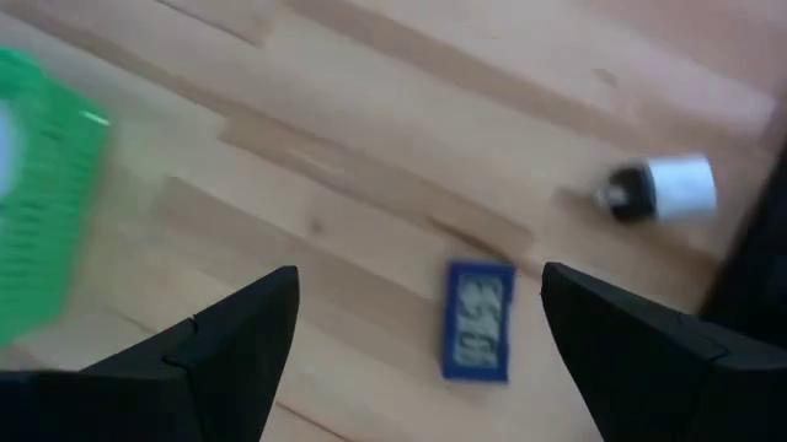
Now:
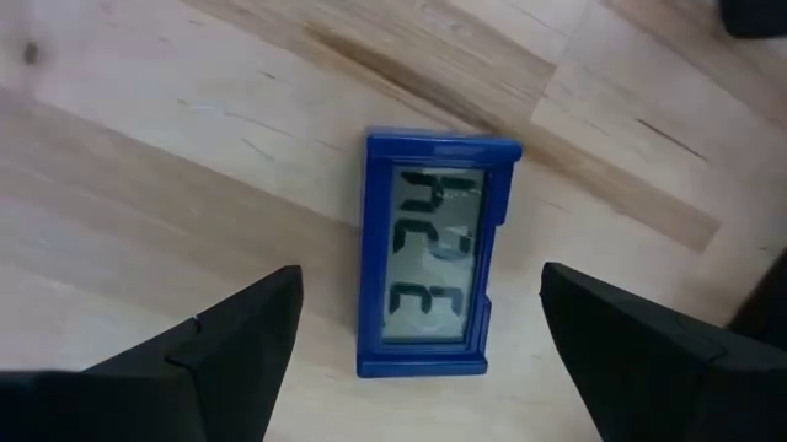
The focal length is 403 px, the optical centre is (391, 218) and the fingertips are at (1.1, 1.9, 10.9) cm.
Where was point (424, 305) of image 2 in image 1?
[475, 340]
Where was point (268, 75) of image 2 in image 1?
[407, 236]
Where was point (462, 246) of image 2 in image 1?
[493, 315]
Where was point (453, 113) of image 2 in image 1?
[486, 252]
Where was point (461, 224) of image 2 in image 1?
[492, 304]
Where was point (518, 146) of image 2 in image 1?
[514, 267]
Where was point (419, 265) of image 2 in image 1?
[471, 321]
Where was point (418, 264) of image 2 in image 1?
[471, 320]
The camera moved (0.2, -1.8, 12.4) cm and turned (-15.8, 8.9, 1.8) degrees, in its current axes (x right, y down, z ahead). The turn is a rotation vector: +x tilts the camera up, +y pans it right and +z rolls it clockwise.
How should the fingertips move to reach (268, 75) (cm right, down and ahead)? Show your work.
Match in image 1: (407, 236)
Lens distortion: small
Without the rotation = (407, 236) rotated by (15.8, -8.9, -1.8) degrees = (342, 123)
Disparity in x = 342 − 268 = 74 px
Pixels from centre = 342 − 391 = -49 px
Depth = (focal length × move right − pixels from centre × move ahead) ÷ disparity = (403 × 0.2 − (-49) × 12.4) ÷ 74 = (80.6 − (-607.6)) ÷ 74 = 688.2 ÷ 74 = 9.3 cm
Right of the camera = (x − centre x) × depth ÷ focal length = (268 − 391) × 9.3 ÷ 403 = -2.8 cm
Down from the camera = (y − centre y) × depth ÷ focal length = (75 − 218) × 9.3 ÷ 403 = -3.3 cm
From the fingertips = (right, down, depth) − fingertips = (-2.8, -3.3, 9.3) − (1.1, 1.9, 10.9) = (-3.9, -5.2, -1.6) cm
Would the fingertips close on that exact spot? no
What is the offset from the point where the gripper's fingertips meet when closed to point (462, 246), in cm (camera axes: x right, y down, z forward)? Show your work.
Match in image 1: (493, 315)
Lens distortion: small
Without the rotation = (493, 315) rotated by (15.8, -8.9, -1.8) degrees = (427, 199)
Disparity in y = 199 − 246 = -47 px
Pixels from centre = 199 − 218 = -19 px
Depth = (focal length × move down − pixels from centre × move ahead) ÷ disparity = (403 × (-1.8) − (-19) × 12.4) ÷ (-47) = (-725.4 − (-235.6)) ÷ (-47) = -489.8 ÷ (-47) = 10.4 cm
Right of the camera = (x − centre x) × depth ÷ focal length = (462 − 391) × 10.4 ÷ 403 = 1.8 cm
Down from the camera = (y − centre y) × depth ÷ focal length = (246 − 218) × 10.4 ÷ 403 = 0.7 cm
From the fingertips = (right, down, depth) − fingertips = (1.8, 0.7, 10.4) − (1.1, 1.9, 10.9) = (0.7, -1.2, -0.5) cm
Would the fingertips close on that exact spot? maybe
